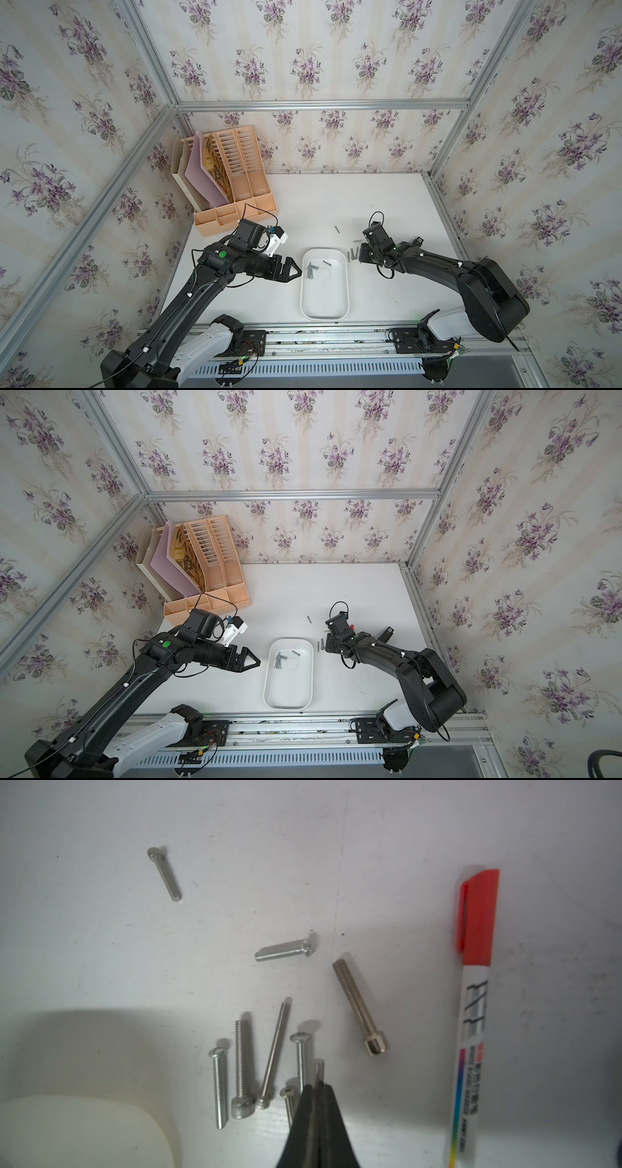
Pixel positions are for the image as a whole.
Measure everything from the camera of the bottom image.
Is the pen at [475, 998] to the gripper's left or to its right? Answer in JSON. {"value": "right"}
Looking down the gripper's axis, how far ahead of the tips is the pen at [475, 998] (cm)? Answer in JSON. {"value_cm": 2}
